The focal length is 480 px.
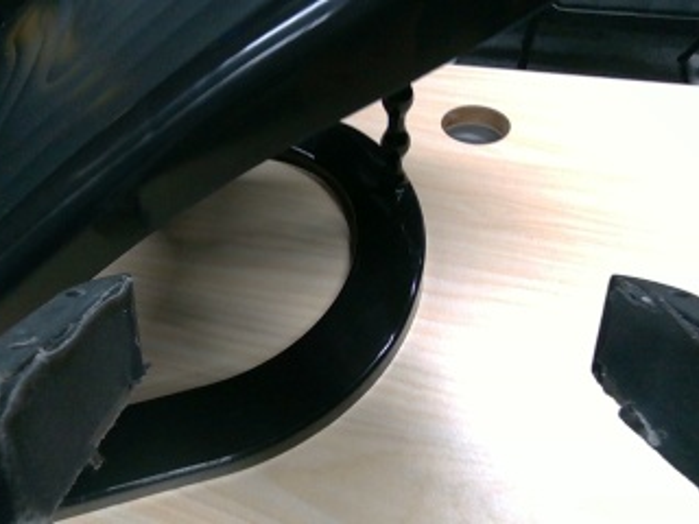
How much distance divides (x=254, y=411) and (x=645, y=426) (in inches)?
6.64

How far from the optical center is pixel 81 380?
0.229 ft

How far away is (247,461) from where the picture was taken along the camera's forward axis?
8.04 inches

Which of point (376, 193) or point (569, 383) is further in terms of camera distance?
point (376, 193)

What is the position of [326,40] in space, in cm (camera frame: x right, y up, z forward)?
(-0.4, 3.9, 8.2)

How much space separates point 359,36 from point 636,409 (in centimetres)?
8.0

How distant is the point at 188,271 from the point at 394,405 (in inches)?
5.57

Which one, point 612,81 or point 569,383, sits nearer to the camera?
point 569,383

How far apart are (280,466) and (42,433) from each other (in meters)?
0.160

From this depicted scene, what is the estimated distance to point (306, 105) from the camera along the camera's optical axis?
8.9 centimetres

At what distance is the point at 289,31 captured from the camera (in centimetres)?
8.3

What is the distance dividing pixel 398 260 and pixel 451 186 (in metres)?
0.080

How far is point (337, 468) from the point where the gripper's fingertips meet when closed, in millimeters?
124

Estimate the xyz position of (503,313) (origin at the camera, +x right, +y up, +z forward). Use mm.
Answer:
(80, -27, 252)

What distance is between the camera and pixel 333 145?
33.2 centimetres

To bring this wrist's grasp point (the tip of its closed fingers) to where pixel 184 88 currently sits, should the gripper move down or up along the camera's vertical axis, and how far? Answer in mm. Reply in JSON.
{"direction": "up", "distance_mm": 40}

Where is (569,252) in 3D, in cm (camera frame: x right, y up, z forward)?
(12.4, 0.6, 27.6)

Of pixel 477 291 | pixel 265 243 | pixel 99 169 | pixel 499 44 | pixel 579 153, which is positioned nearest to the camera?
pixel 99 169

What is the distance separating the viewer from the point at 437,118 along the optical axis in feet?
1.195

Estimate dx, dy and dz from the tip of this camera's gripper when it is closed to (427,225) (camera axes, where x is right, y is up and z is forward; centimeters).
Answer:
(4.4, 2.9, 18.1)

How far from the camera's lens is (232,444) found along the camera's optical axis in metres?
0.206

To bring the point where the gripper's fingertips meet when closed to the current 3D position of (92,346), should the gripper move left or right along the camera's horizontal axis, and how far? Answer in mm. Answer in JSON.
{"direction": "left", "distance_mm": 43}

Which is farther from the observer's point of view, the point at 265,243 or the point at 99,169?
the point at 265,243

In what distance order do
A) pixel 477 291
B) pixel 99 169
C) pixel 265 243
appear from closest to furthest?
pixel 99 169
pixel 477 291
pixel 265 243

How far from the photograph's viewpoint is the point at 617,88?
0.380 meters

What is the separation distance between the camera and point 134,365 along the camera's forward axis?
87mm

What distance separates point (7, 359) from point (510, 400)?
0.679 feet
